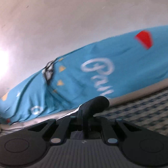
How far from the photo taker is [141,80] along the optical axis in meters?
0.24

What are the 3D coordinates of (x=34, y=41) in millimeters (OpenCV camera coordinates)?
(-207, -179, 337)

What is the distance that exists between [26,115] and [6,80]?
0.872 feet

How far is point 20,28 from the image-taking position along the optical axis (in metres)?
0.31

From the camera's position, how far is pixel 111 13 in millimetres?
268

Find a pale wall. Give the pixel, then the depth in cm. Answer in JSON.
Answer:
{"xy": [56, 32], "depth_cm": 31.7}

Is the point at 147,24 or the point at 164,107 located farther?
the point at 147,24

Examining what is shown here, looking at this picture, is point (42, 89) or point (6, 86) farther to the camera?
point (6, 86)

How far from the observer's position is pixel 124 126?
0.07 metres

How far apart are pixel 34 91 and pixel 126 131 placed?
1.155ft

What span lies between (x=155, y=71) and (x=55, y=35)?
361mm

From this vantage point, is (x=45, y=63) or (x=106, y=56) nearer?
(x=106, y=56)

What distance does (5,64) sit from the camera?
0.39 m

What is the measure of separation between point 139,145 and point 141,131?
17 mm

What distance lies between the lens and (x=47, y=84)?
307 mm

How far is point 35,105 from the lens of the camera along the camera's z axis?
348 mm

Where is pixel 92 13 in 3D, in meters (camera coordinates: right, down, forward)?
(0.032, -0.255, 0.276)

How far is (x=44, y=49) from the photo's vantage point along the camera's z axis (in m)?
0.35
